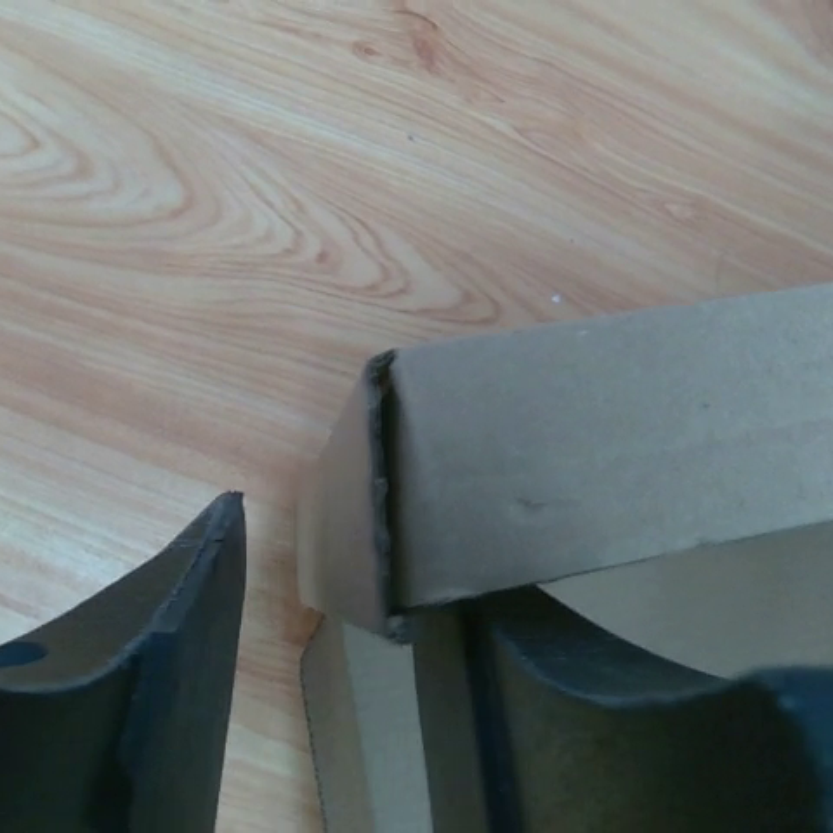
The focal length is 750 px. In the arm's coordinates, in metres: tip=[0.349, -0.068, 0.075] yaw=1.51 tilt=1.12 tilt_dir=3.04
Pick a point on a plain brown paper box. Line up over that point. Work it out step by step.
Plain brown paper box: at (750, 434)
Going straight down, the gripper lands at: (325, 511)
Gap right in the picture ≈ 0.043 m
Gap up in the picture ≈ 0.003 m
Picture right, in the arm's axes = (cos(yaw), sin(yaw)) = (cos(1.51), sin(1.51)) = (0.061, 0.998)
Picture up, in the arm's axes = (-sin(yaw), cos(yaw)) = (-0.998, 0.061)
Move = gap right × picture right + gap up × picture up = 0.043 × (0.061, 0.998) + 0.003 × (-0.998, 0.061) = (0.000, 0.043) m
Target = tip + move = (0.349, -0.068) + (0.000, 0.043) = (0.349, -0.025) m
Length of the move = √(0.000² + 0.043²) = 0.043 m
Lined up before moving (within 0.02 m)? 0.043 ≥ 0.02, so no
